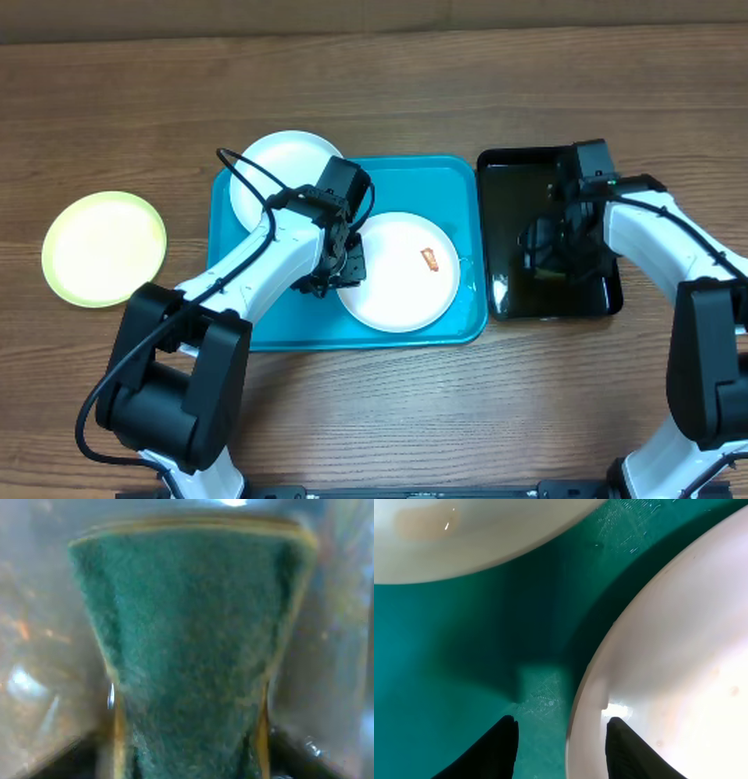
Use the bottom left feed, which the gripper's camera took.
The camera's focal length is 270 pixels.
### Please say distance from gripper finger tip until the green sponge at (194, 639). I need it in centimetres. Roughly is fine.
Distance is 4 centimetres.

